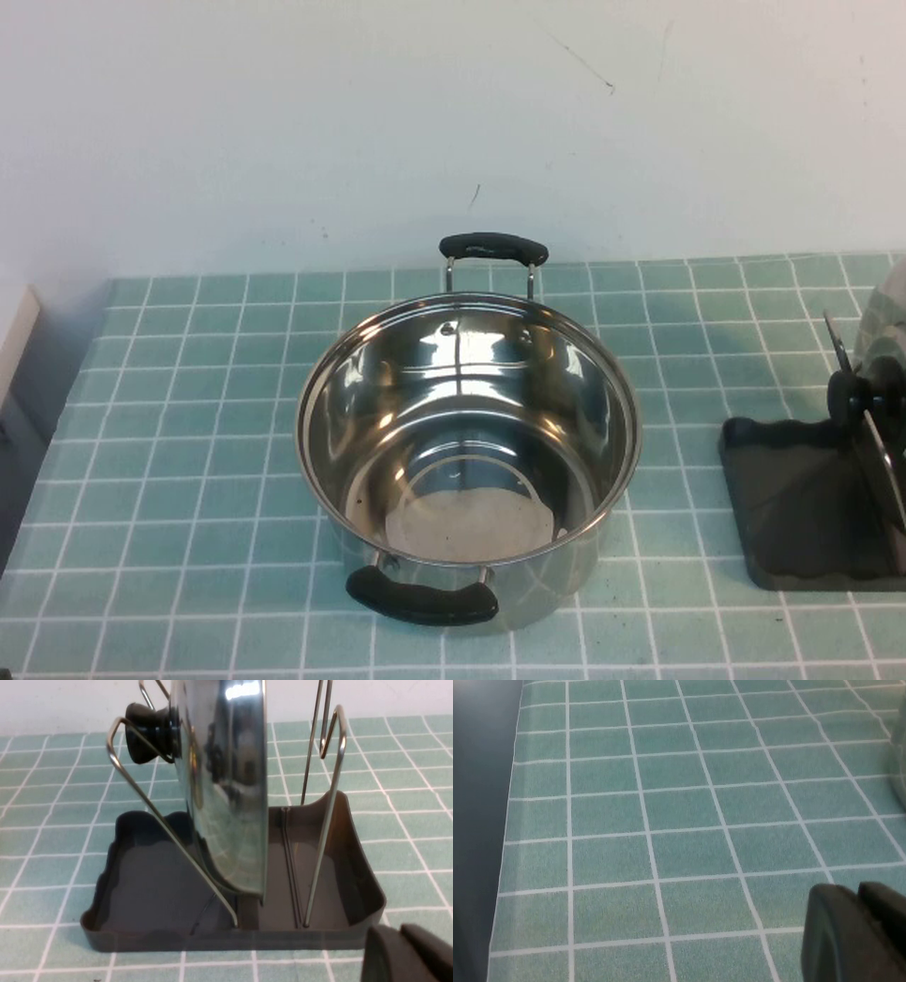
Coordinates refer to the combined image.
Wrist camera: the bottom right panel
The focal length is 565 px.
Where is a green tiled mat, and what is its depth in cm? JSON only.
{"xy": [687, 793], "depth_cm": 39.4}
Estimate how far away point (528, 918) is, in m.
0.313
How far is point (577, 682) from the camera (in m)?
0.520
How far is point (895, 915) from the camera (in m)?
0.095
